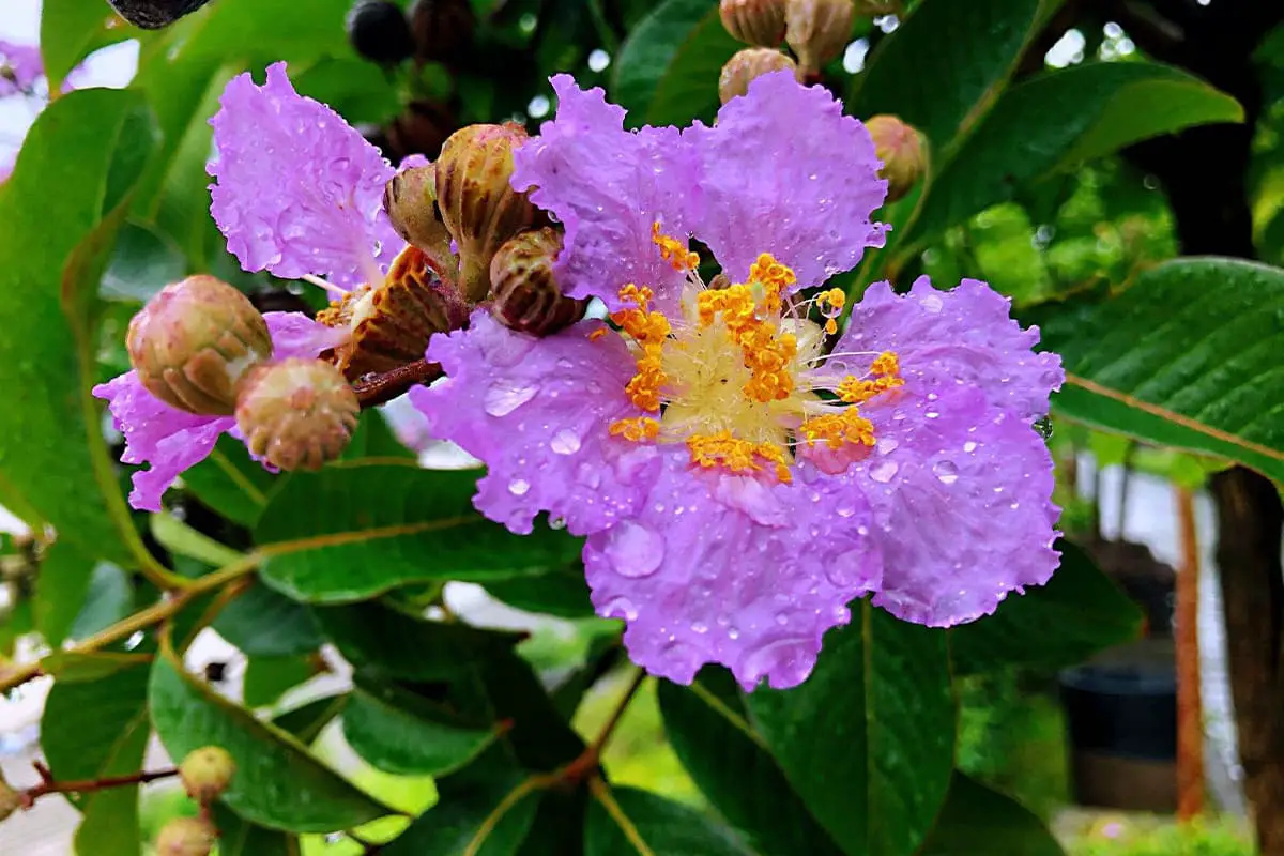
[request] Is the breadth of the flower center at (743, 370) smaller than 1.1 cm?
[reply] No.
[request] I'm curious how wide the brown seed capsule at (480, 199) is. (Unit: cm) Reply in plain English.
[reply] Maybe 0.8 cm.
[request] Distance from camera: which is greater, the flower center at (743, 370) or the brown seed capsule at (480, 199)? Reply in plain English.
[reply] The flower center lies farther out.
